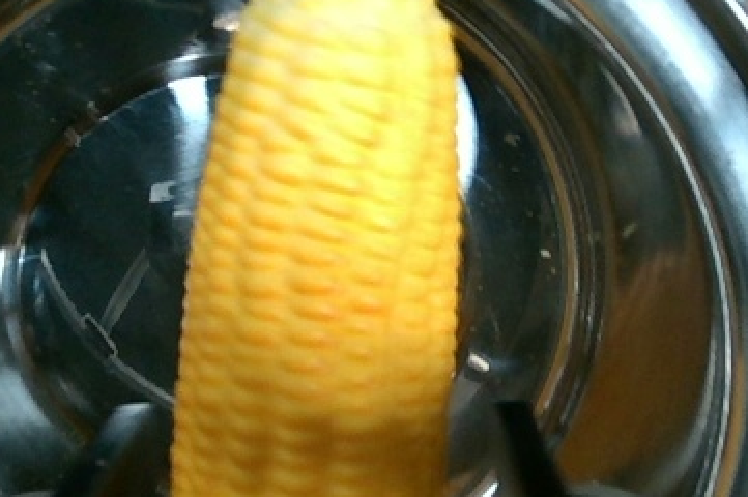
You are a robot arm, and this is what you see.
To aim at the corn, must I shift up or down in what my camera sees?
Up
